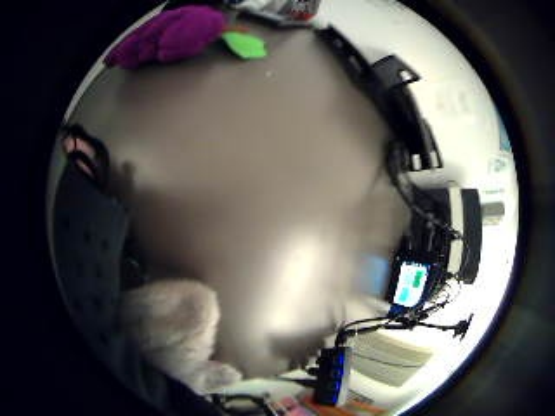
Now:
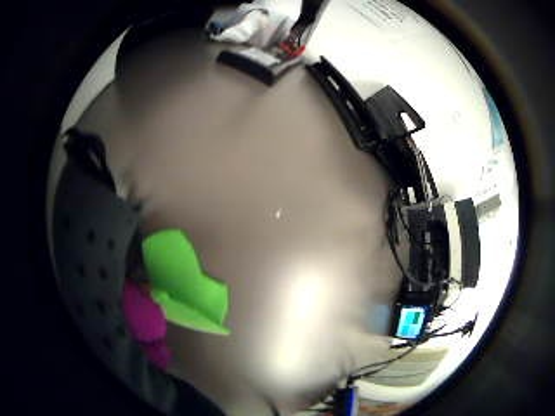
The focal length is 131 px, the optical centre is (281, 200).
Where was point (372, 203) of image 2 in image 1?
[368, 130]
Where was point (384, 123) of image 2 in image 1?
[384, 77]
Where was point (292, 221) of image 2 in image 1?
[285, 88]
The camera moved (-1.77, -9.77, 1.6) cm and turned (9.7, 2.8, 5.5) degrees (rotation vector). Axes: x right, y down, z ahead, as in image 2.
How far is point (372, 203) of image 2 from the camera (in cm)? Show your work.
In image 1: (368, 130)
Lens distortion: too large to triangulate
Estimated depth ≈ 17.5 cm
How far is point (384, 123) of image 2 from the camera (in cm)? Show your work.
In image 1: (384, 77)
Lens distortion: too large to triangulate
Estimated depth ≈ 18.8 cm
